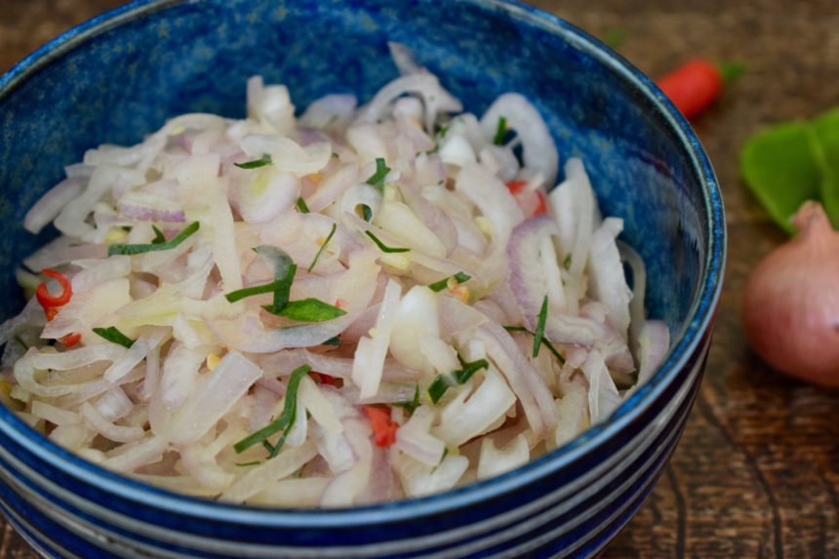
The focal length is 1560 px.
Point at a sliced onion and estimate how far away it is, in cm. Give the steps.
Position in the image: (610, 275)
Endpoints: (603, 221), (623, 339)
Apparent size = sqrt((623 - 603)**2 + (339 - 221)**2) = 120 px
Actual size ~ 2.1 cm
Depth = focal length * actual size / apparent size = 1560 * 2.1 / 120 = 27.3 cm
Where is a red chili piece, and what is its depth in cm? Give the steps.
Position in the image: (693, 86)
Endpoints: (667, 96), (722, 75)
Apparent size = sqrt((722 - 667)**2 + (96 - 75)**2) = 59 px
Actual size ~ 1.4 cm
Depth = focal length * actual size / apparent size = 1560 * 1.4 / 59 = 37.0 cm
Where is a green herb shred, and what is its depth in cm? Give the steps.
Position in the image: (154, 245)
Endpoints: (107, 255), (200, 225)
Apparent size = sqrt((200 - 107)**2 + (255 - 225)**2) = 98 px
Actual size ~ 1.6 cm
Depth = focal length * actual size / apparent size = 1560 * 1.6 / 98 = 25.5 cm
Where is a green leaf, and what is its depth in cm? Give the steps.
Position in the image: (782, 169)
Endpoints: (781, 124), (785, 230)
Apparent size = sqrt((785 - 781)**2 + (230 - 124)**2) = 106 px
Actual size ~ 2.5 cm
Depth = focal length * actual size / apparent size = 1560 * 2.5 / 106 = 36.8 cm
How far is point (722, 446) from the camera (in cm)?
30.4
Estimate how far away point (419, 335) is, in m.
0.244
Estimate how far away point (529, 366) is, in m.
0.250
